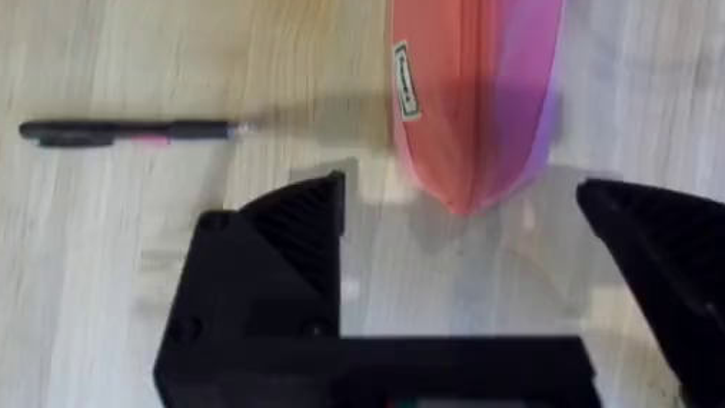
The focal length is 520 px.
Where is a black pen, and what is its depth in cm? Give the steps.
Location: (55, 133)
Endpoints: (20, 134), (243, 134)
Apparent size = 243 - 20 = 223 px
Physical size ~ 13.3 cm
Distance = focal length * physical size / apparent size = 520 * 13.3 / 223 = 31.0 cm
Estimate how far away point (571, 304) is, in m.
0.287
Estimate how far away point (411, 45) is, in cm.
23.1
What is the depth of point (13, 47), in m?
0.320
